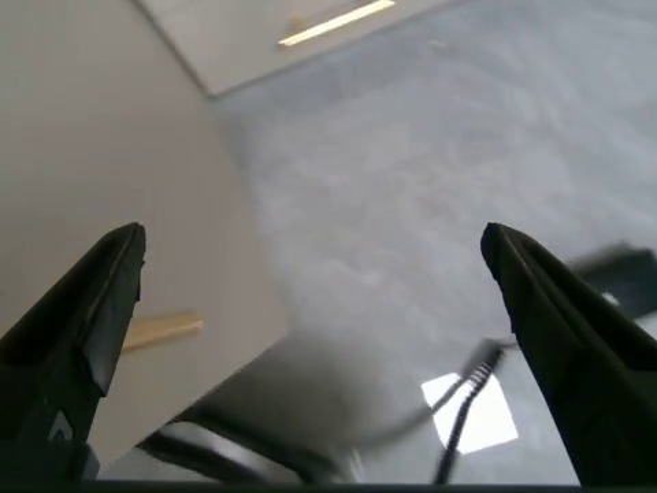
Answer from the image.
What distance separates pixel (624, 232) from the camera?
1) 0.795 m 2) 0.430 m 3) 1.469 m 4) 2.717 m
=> 1)
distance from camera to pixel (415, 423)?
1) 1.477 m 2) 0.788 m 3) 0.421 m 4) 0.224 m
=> 2)
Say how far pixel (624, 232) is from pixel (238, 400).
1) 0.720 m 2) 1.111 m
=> 1)
